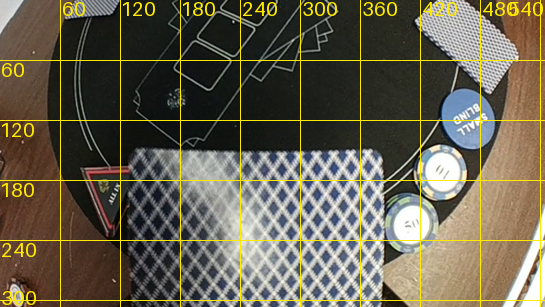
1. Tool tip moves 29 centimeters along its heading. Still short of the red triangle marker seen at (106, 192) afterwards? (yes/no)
no
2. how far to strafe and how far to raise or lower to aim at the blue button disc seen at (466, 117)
right 15.7 centimeters, up 1.0 centimeters
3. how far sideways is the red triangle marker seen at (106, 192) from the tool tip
left 13.5 centimeters
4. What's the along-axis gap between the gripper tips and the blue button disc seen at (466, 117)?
12.4 centimeters
